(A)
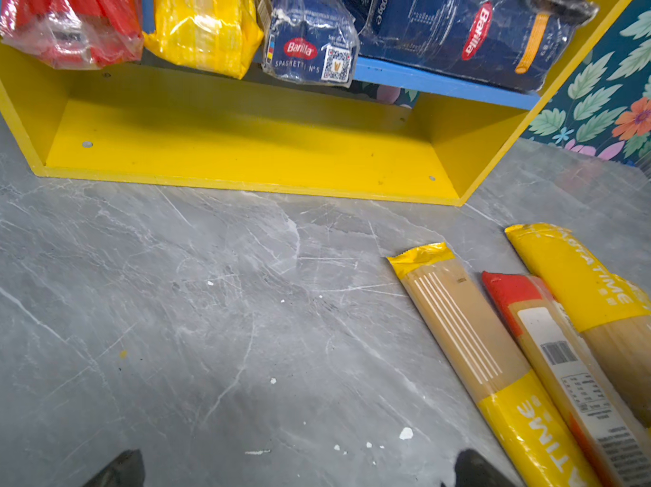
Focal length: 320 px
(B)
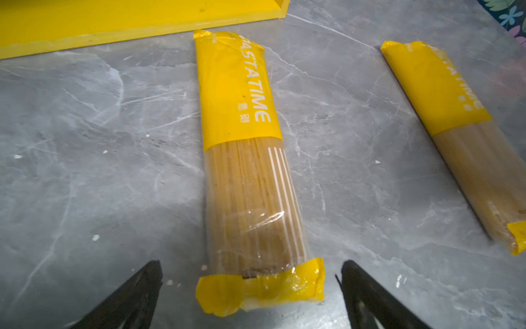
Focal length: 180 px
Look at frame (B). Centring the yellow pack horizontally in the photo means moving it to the left.
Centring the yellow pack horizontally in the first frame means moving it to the right.
